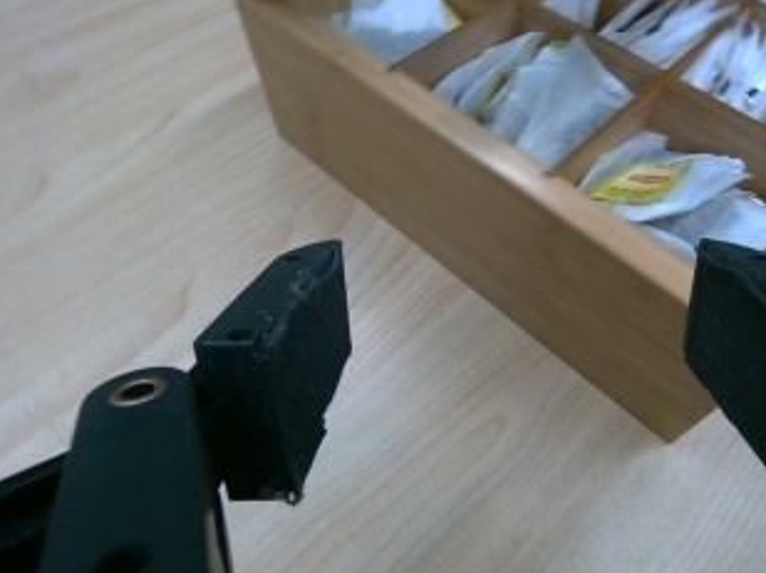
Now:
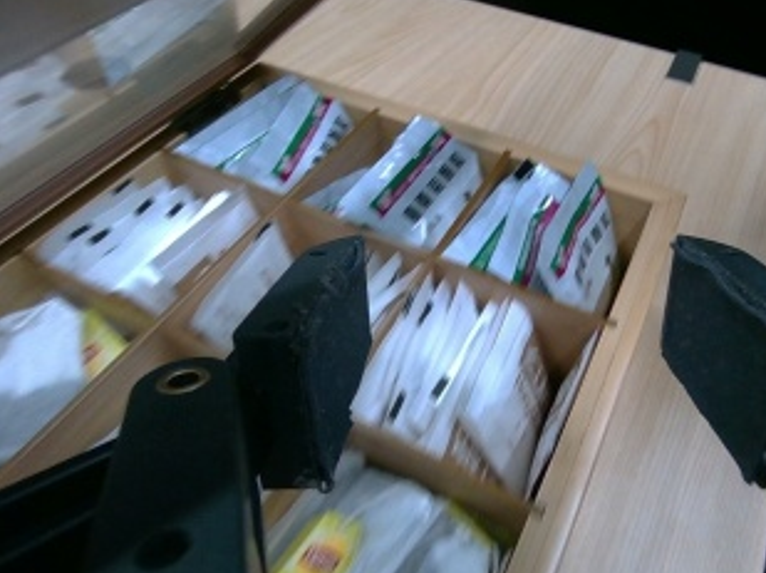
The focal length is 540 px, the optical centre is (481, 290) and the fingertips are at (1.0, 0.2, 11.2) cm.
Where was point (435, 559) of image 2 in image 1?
[737, 208]
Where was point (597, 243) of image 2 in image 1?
out of view
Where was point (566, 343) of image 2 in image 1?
out of view
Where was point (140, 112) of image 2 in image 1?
out of view
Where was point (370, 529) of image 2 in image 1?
[694, 165]
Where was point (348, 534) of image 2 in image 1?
[671, 169]
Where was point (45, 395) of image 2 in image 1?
[415, 36]
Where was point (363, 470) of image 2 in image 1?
[664, 151]
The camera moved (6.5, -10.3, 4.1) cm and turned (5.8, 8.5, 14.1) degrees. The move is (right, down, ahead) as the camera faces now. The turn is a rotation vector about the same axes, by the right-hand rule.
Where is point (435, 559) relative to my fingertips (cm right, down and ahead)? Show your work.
Match in image 1: (737, 208)
Lens distortion: small
Corrected for the turn = (737, 208) rotated by (-5.8, -8.5, -14.1) degrees = (624, 219)
Parallax in y = 219 - 559 = -340 px
Pixels from centre = 219 - 290 = -71 px
Depth = (focal length * move down - pixels from centre * move ahead) / parallax = (540 * (-10.3) - (-71) * 4.1) / (-340) = (-5562 - (-291.1)) / (-340) = -5270.9 / (-340) = 15.5 cm
Right of the camera = (x - centre x) * depth / focal length = (435 - 481) * 15.5 / 540 = -1.3 cm
Down from the camera = (y - centre y) * depth / focal length = (559 - 290) * 15.5 / 540 = 7.7 cm
Offset = (right, down, depth) - fingertips = (-1.3, 7.7, 15.5) - (1.0, 0.2, 11.2) = (-2.3, 7.5, 4.3) cm
Between the fingers? no
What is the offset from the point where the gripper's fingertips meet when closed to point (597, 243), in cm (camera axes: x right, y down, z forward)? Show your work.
Match in image 1: out of view, so can't triangulate
Estimated depth: about 22.5 cm
Right of the camera = (x - centre x) * depth / focal length = (597 - 481) * 22.5 / 540 = 4.8 cm
Down from the camera = (y - centre y) * depth / focal length = (243 - 290) * 22.5 / 540 = -2.0 cm
Offset = (right, down, depth) - fingertips = (4.8, -2.0, 22.5) - (1.0, 0.2, 11.2) = (3.8, -2.2, 11.3) cm
Between the fingers? no
